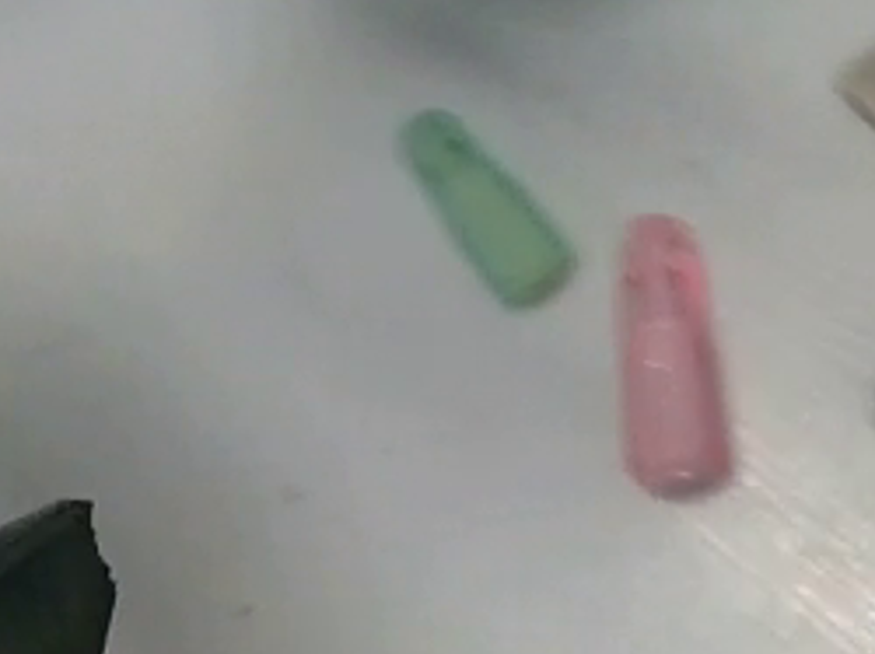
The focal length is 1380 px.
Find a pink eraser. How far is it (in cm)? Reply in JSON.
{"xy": [666, 358], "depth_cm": 39.0}
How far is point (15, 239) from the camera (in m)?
0.528
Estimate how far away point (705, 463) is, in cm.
37.6
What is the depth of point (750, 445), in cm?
38.1
